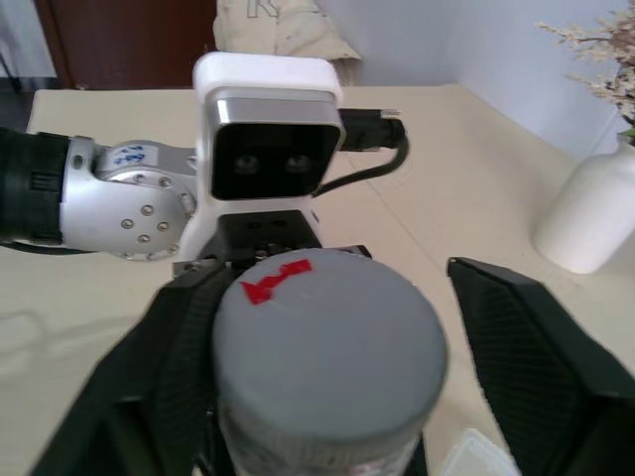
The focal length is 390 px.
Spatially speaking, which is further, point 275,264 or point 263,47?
point 263,47

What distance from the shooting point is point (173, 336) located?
0.064 meters

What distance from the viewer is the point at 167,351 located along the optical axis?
61 millimetres

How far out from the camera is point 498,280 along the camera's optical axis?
0.082m

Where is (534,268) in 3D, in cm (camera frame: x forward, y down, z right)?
(42.3, 3.9, 23.9)

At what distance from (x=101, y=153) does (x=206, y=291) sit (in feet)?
0.489

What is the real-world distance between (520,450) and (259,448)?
0.048 metres

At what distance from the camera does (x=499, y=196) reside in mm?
519

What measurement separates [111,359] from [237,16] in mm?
1330

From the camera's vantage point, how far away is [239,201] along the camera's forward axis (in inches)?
5.73

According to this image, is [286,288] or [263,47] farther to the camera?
[263,47]

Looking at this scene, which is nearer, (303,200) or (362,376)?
(362,376)

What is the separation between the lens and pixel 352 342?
0.241ft

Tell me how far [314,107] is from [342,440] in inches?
3.56

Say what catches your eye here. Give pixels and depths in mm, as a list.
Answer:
- box [477, 458]: 261 mm
- lid [327, 337]: 74 mm

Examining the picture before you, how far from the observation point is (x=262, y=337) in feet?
0.242

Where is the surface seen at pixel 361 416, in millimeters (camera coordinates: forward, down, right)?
(64, 30, 8)

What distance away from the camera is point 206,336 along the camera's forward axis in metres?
0.079
